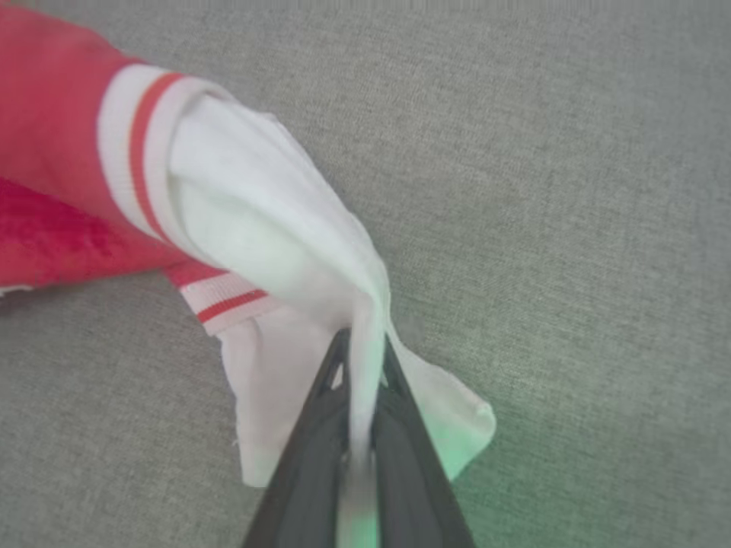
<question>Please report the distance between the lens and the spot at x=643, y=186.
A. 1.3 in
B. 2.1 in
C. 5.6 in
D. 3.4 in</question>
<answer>C. 5.6 in</answer>
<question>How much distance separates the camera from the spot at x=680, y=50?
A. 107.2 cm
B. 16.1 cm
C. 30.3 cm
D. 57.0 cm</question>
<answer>B. 16.1 cm</answer>
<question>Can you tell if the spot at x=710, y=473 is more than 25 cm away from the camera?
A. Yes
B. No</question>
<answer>B. No</answer>
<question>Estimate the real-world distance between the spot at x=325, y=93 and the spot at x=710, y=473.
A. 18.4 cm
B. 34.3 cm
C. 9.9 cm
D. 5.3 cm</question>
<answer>A. 18.4 cm</answer>
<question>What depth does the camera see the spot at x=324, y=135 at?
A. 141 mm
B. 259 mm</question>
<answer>A. 141 mm</answer>
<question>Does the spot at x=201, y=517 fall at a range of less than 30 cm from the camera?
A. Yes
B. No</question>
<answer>A. Yes</answer>
